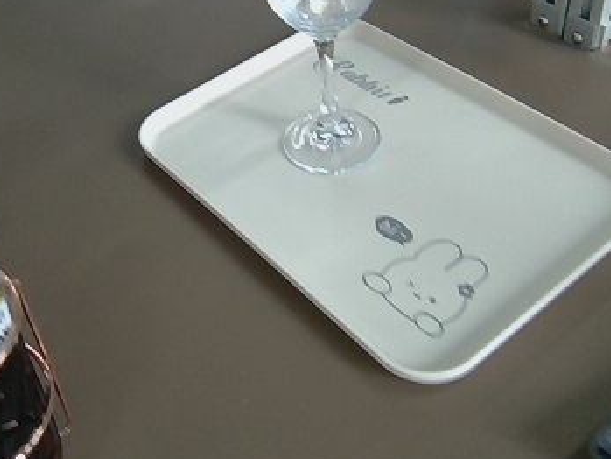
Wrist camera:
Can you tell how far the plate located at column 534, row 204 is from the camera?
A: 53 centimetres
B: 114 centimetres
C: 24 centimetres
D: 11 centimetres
A: 53 centimetres
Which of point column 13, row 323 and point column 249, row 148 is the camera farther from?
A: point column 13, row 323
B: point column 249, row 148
B: point column 249, row 148
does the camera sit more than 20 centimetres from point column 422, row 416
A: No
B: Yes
B: Yes
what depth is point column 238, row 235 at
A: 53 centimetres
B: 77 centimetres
A: 53 centimetres
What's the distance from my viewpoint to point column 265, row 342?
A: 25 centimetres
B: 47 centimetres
B: 47 centimetres
